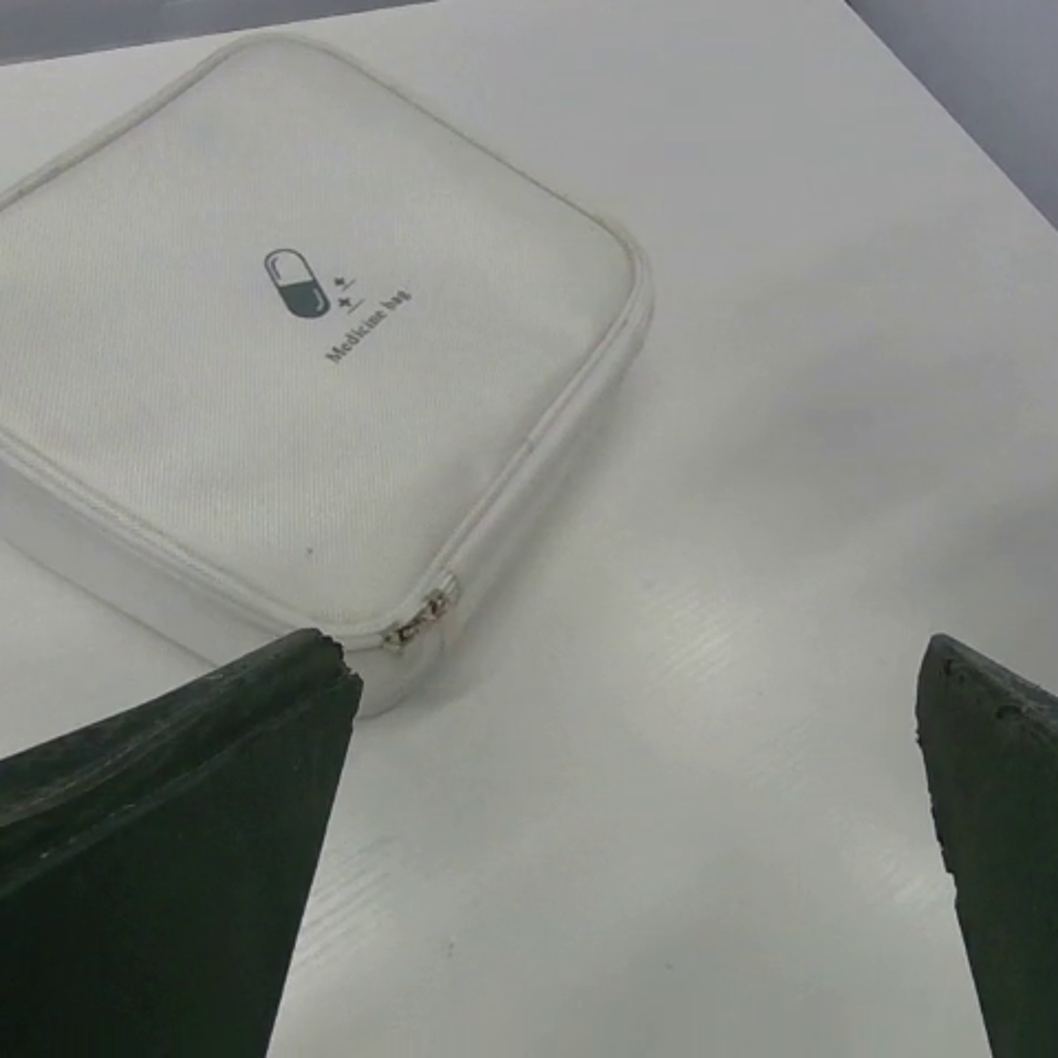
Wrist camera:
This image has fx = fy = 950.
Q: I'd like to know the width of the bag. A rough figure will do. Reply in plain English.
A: Probably around 24 cm.
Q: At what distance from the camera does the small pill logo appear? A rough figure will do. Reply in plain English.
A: Approximately 39 cm.
